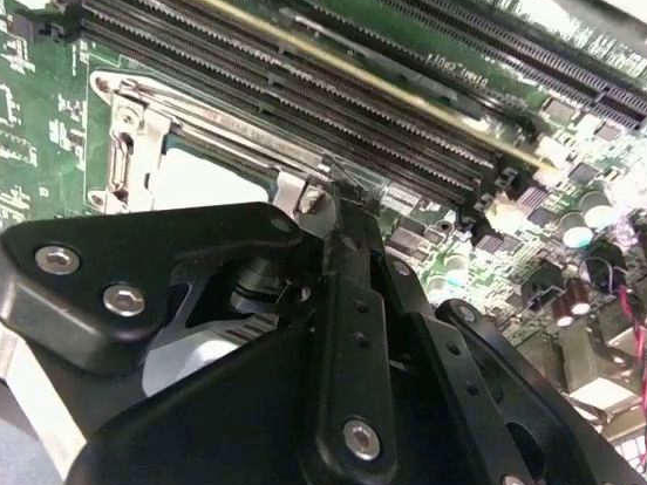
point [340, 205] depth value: 5.6 in
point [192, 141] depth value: 6.1 in
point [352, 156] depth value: 5.9 in
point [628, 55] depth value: 4.6 in
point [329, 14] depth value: 4.9 in
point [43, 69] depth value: 6.1 in
